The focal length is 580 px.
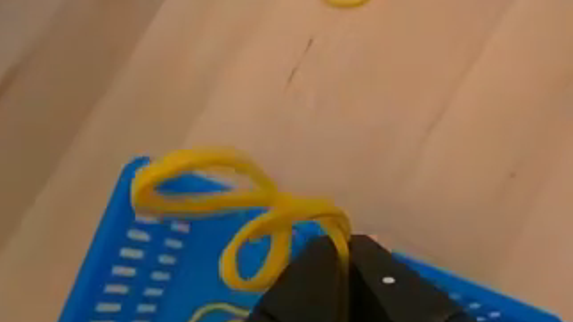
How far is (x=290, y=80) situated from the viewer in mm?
257

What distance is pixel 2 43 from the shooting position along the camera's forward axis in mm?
289

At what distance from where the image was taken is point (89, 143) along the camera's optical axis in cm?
26.9

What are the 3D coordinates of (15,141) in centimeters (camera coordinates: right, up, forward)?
(-13.1, 0.9, 27.7)

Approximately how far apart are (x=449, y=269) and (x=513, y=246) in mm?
27

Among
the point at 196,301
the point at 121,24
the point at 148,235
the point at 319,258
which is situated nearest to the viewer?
the point at 319,258

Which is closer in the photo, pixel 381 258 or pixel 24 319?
pixel 381 258

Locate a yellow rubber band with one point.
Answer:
(271,219)

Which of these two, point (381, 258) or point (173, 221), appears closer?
point (381, 258)

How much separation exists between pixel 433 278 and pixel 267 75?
0.409 feet

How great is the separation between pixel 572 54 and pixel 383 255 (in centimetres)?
18.4

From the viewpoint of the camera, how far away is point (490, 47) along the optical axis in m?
0.244

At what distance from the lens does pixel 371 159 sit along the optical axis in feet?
0.800

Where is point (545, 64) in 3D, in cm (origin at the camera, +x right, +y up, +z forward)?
(10.7, 4.0, 23.8)

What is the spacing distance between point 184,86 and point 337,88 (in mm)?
71

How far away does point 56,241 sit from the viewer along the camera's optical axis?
0.862 ft

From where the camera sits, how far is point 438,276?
174 millimetres

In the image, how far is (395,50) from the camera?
0.251 meters
